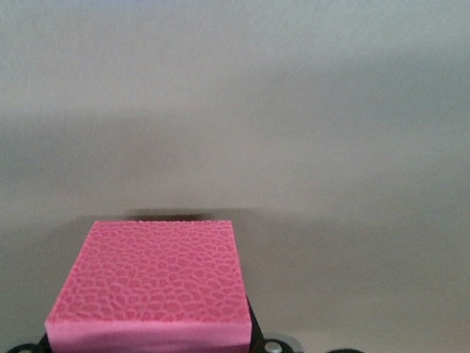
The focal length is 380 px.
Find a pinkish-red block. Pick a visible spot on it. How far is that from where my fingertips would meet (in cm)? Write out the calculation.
Where the fingertips would meet: at (159, 309), depth ≈ 16.4 cm
Pinkish-red block: at (148, 321), depth ≈ 10.7 cm
Forward = object depth - fingertip depth = 10.7 - 16.4 = -5.7 cm
Right of the fingertips ≈ 0.0 cm
Down from the fingertips ≈ -1.7 cm
Distance = √(forward² + right² + down²) = √((-5.7)² + 0.0² + (-1.7)²) = 5.9 cm
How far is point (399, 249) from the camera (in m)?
0.189
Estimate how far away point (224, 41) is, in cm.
16.0
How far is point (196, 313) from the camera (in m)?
0.110
